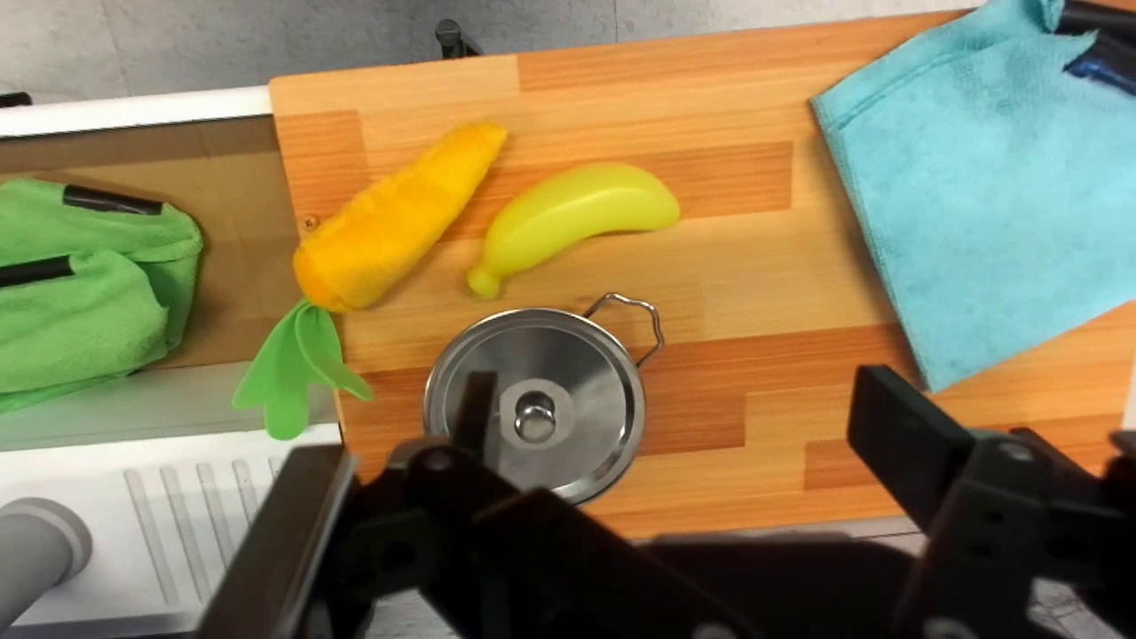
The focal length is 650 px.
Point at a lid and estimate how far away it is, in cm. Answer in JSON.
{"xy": [572, 391], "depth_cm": 30.1}
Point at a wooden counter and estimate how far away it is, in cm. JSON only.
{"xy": [773, 280], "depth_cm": 30.6}
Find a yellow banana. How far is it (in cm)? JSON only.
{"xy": [577, 213], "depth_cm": 27.3}
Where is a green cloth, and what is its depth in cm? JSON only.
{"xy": [89, 301], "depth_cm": 37.5}
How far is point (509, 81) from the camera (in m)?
0.279
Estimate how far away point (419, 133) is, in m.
0.284
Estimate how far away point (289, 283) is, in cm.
40.6
